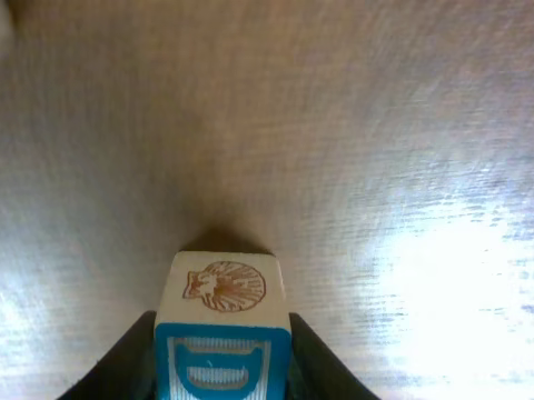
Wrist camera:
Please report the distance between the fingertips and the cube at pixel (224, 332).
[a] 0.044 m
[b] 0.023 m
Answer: [b] 0.023 m
